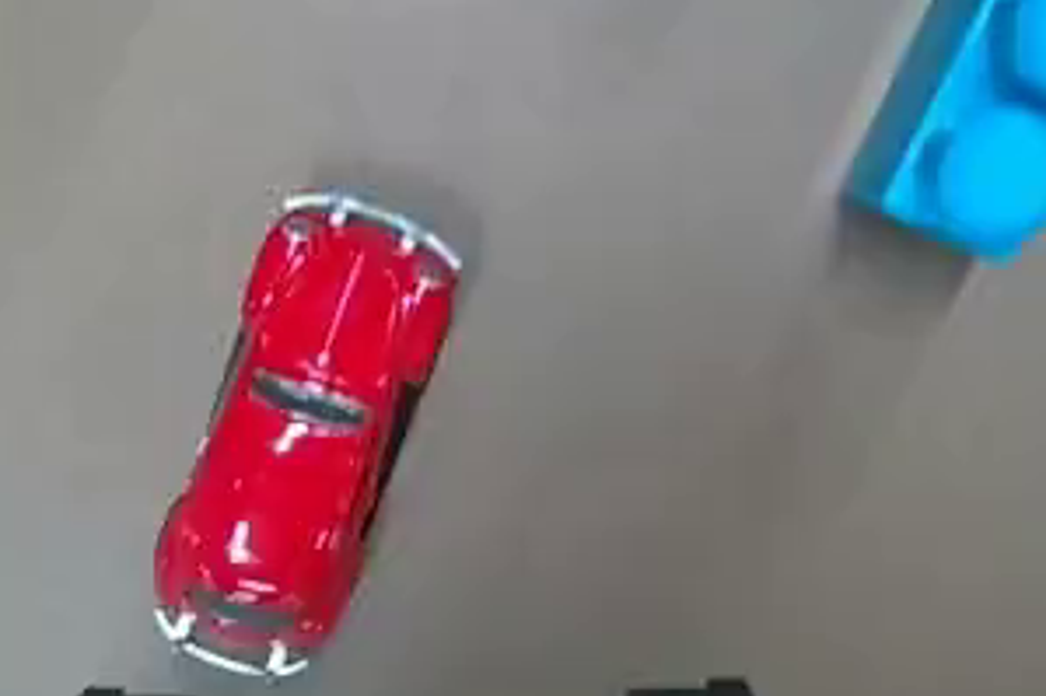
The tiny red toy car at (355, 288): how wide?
42 millimeters
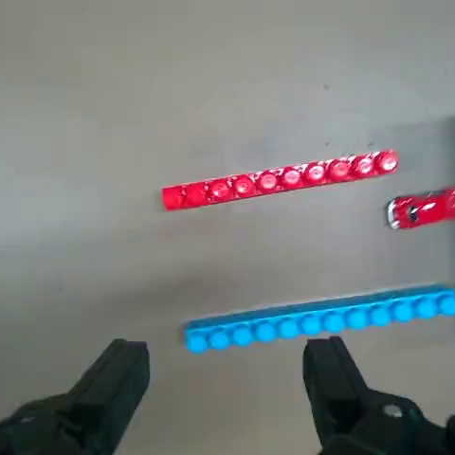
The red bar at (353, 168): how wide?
29 millimeters
